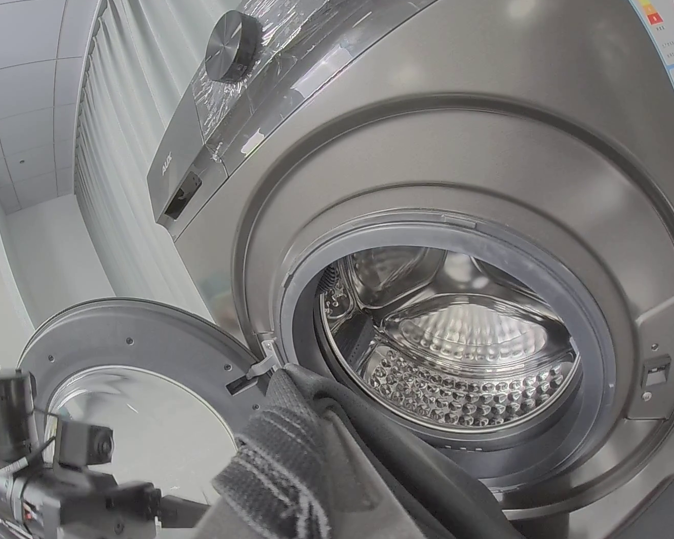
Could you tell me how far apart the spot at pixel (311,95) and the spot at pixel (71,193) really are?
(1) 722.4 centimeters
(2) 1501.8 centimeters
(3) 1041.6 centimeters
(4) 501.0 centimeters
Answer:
(4)
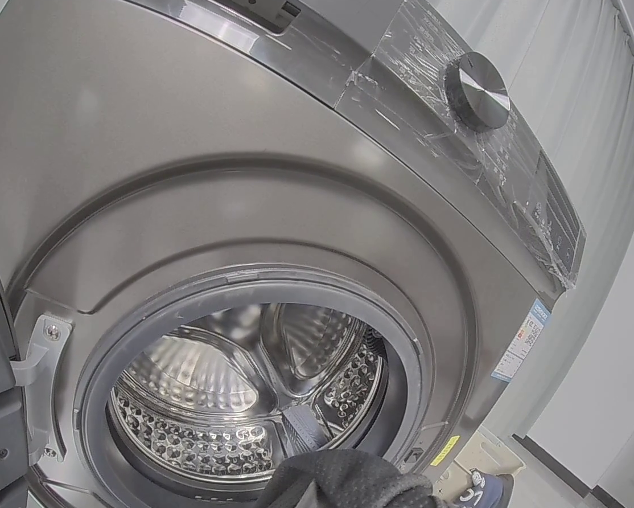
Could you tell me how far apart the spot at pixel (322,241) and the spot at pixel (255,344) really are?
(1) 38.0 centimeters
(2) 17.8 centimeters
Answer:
(1)
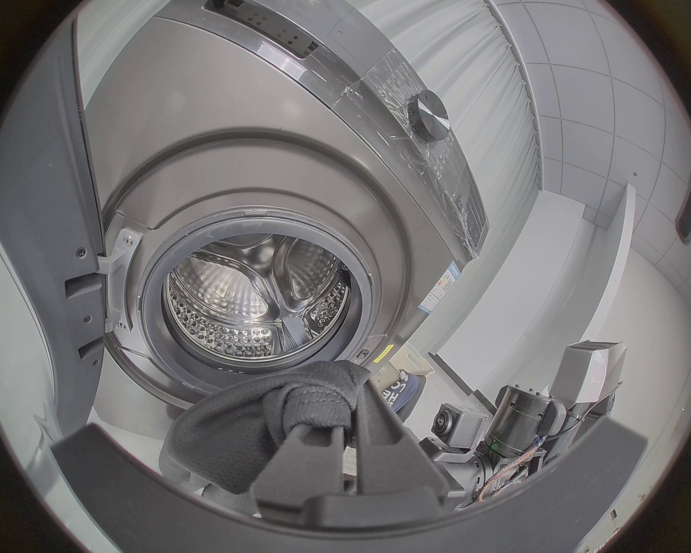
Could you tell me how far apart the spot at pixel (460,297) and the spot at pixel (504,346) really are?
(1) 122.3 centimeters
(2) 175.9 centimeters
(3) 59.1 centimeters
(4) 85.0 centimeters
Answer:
(4)
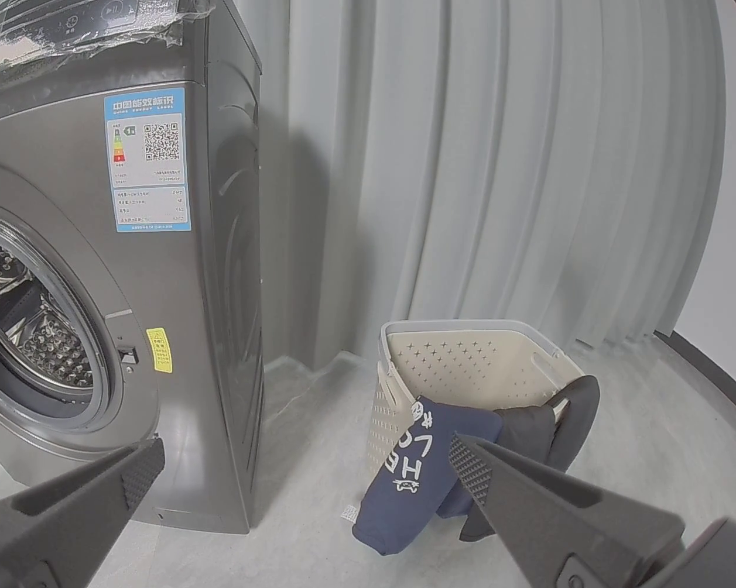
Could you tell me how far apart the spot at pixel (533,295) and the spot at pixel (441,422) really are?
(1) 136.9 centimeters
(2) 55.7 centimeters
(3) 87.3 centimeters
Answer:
(3)
